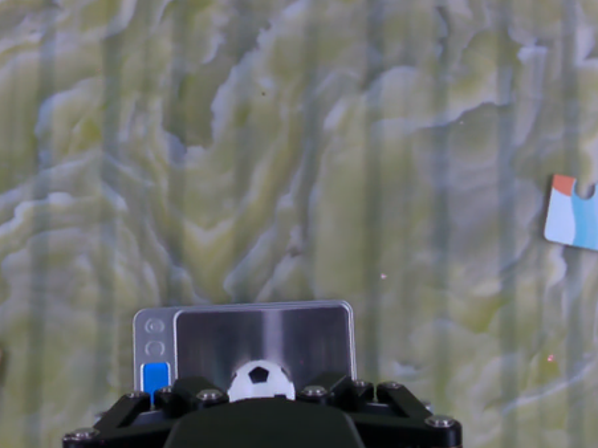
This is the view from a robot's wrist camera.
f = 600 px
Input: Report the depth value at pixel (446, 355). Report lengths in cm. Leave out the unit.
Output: 35.9
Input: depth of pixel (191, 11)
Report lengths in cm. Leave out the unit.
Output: 36.5
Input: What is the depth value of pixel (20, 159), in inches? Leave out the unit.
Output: 13.9
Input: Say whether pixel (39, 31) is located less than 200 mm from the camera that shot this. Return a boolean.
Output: false
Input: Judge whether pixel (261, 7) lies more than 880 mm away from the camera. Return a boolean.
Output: false
